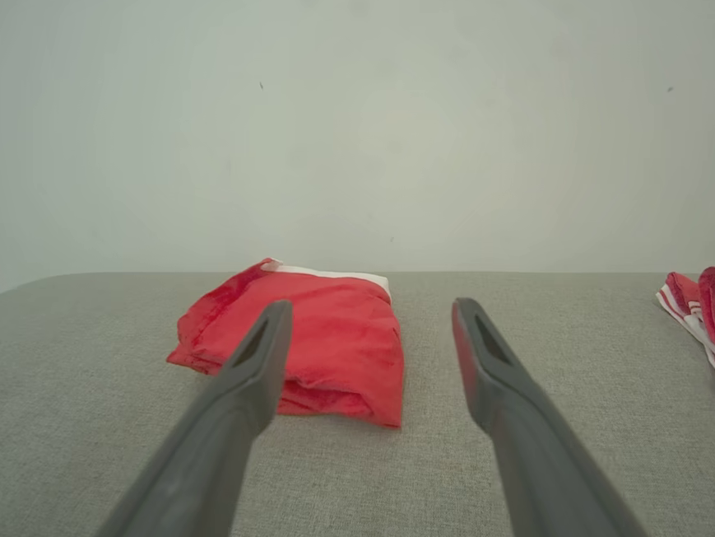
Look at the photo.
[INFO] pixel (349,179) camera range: 0.661 m
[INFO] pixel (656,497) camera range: 0.193 m
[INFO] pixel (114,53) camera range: 0.691 m
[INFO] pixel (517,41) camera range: 0.540 m
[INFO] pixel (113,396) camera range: 0.324 m
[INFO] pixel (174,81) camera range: 0.683 m
